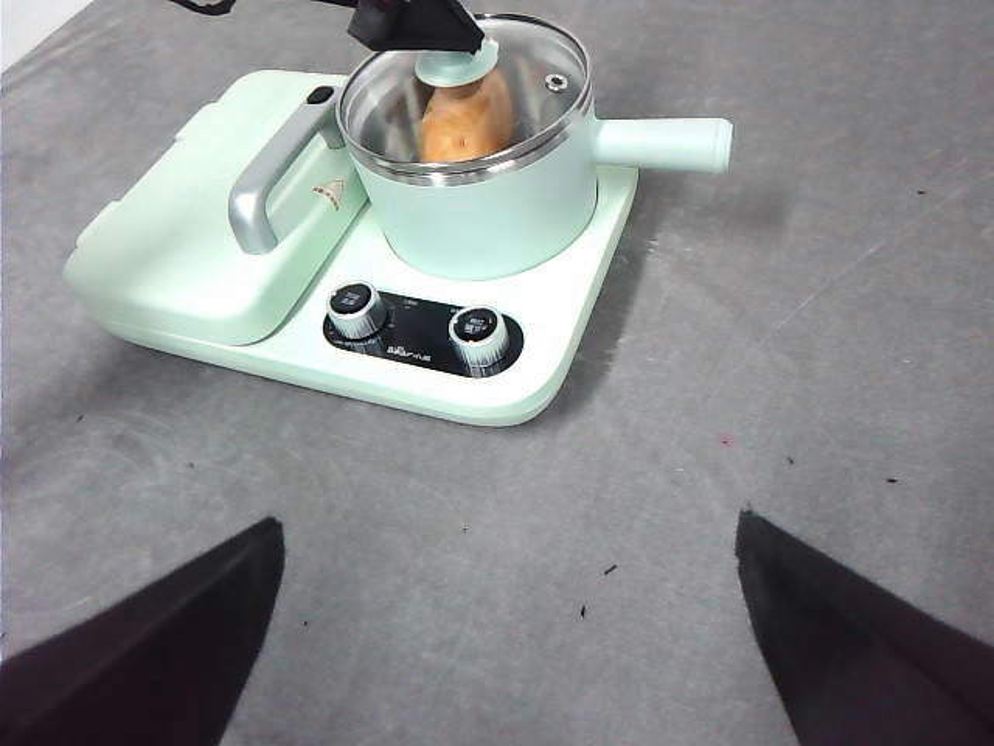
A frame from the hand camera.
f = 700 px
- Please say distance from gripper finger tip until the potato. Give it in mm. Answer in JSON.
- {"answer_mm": 348}
